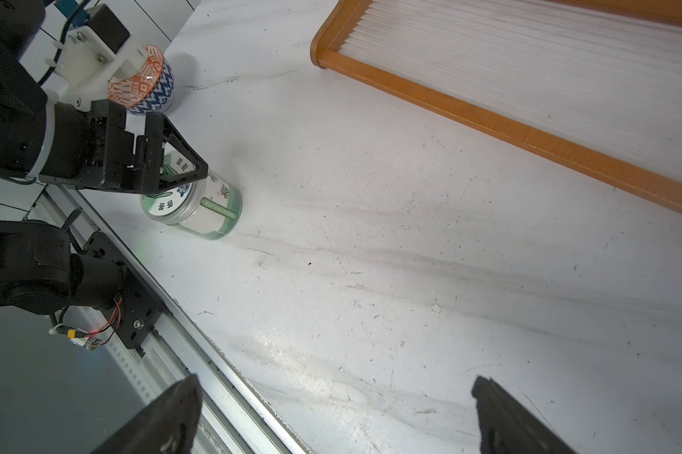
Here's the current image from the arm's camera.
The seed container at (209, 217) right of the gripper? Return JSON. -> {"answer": false}
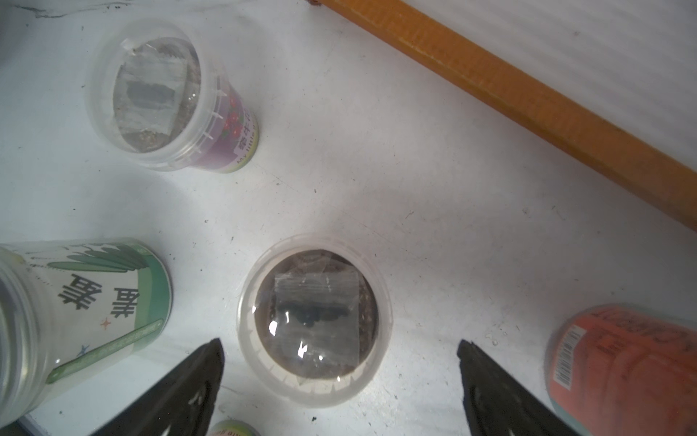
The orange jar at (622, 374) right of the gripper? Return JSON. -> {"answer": true}
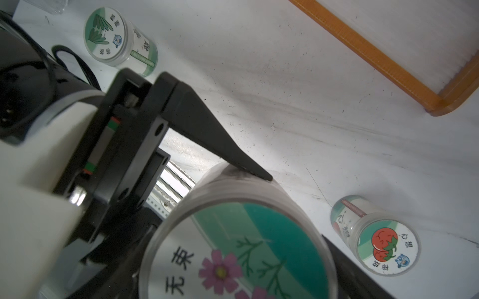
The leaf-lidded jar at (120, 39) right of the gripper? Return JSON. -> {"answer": false}
